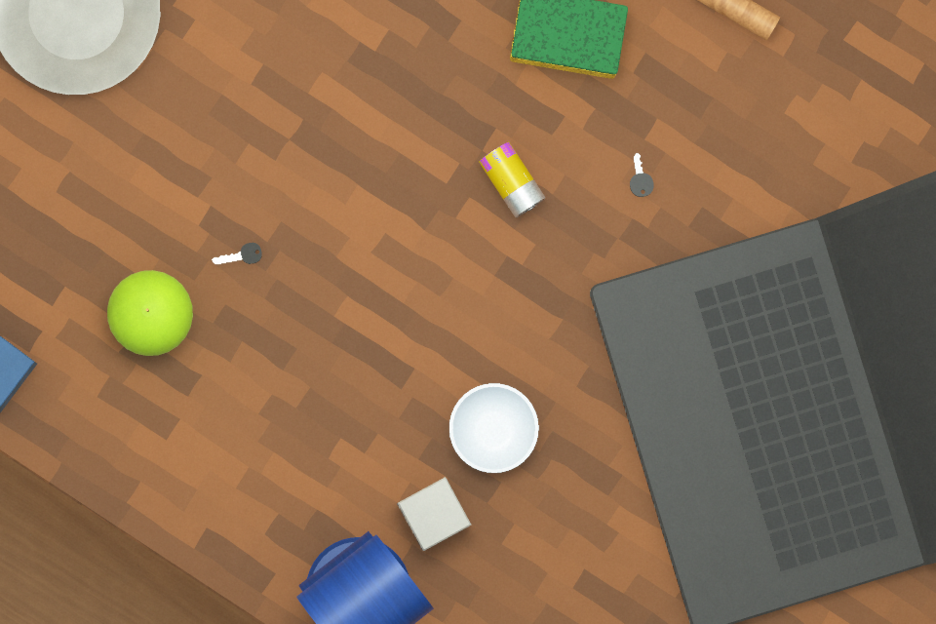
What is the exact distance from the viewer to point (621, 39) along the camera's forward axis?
10.471ft

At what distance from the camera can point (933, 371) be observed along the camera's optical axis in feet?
10.20

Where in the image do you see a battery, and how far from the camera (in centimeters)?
(512, 179), 318.2 centimeters

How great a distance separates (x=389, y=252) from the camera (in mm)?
3207

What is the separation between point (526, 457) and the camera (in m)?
3.17

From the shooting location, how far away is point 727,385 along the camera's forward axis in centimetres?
319.6

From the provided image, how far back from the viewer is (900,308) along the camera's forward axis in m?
3.13

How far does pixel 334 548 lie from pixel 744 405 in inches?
15.40

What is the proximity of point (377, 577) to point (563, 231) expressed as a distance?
63.2 cm

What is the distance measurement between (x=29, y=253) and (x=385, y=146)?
335 mm

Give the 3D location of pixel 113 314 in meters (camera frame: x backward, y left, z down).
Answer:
(-3.138, 0.314, 0.002)

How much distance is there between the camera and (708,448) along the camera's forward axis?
3193 mm

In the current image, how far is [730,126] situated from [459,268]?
0.916 ft

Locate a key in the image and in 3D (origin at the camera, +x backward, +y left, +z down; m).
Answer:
[641,179], at (-3.216, -0.157, -0.120)

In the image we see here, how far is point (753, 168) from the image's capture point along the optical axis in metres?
3.22

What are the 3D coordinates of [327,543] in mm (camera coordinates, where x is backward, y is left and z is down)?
(-3187, 127, 208)
